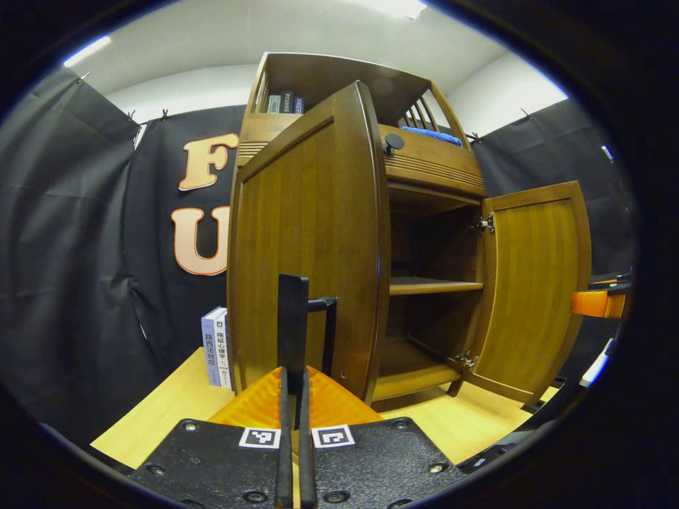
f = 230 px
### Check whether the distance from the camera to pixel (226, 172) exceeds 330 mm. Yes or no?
Yes.

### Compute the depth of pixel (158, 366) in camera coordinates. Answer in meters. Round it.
Around 0.65 m.

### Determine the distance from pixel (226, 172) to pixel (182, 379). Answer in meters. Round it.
Around 0.88 m.

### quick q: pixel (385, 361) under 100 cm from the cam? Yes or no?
Yes.

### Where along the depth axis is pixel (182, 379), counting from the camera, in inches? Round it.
Around 18 in.

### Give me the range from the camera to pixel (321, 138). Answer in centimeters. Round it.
Around 19 cm.

